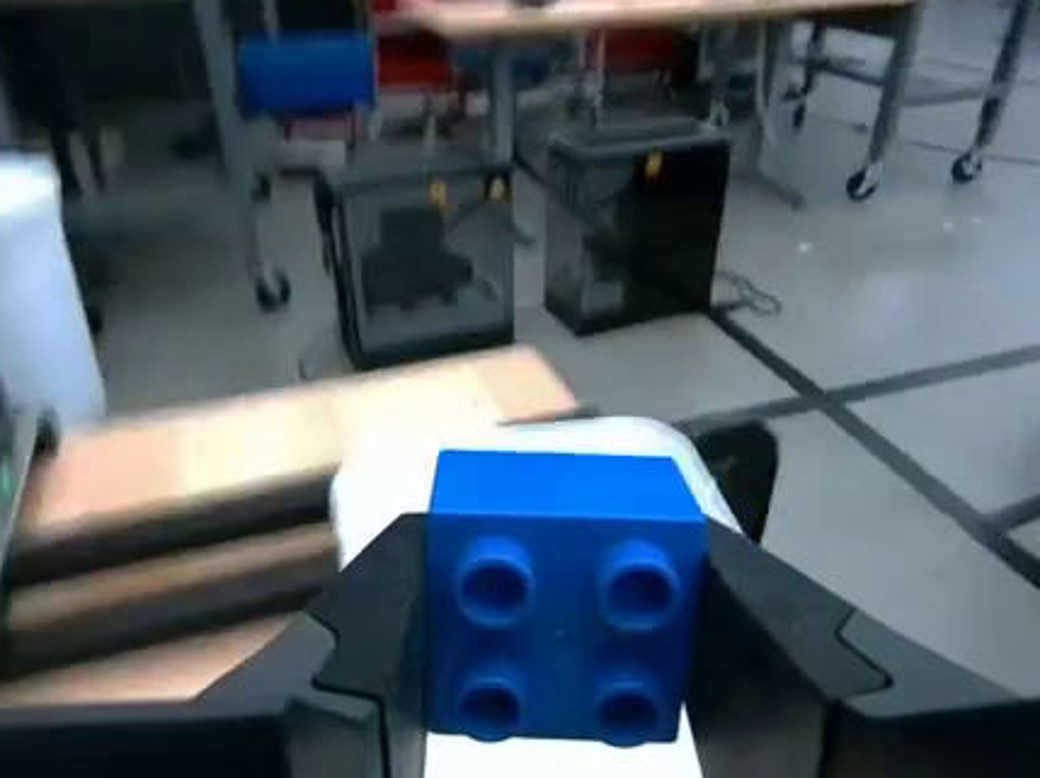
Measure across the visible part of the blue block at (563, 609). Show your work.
Real span ≈ 3.8 cm
Edges: (559, 738), (569, 454)
Span in the image = √((569 − 559)² + (738 − 454)²) = 284 px
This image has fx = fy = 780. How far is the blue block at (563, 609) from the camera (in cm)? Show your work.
Depth = focal length × real span ÷ span in the image = 780 × 3.8 ÷ 284 = 10.4 cm
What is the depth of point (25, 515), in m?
0.41
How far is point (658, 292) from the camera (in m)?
2.38
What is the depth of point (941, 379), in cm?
215.5
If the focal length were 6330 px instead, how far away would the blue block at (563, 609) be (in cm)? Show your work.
Depth = focal length × real span ÷ span in the image = 6330 × 3.8 ÷ 284 = 84.7 cm
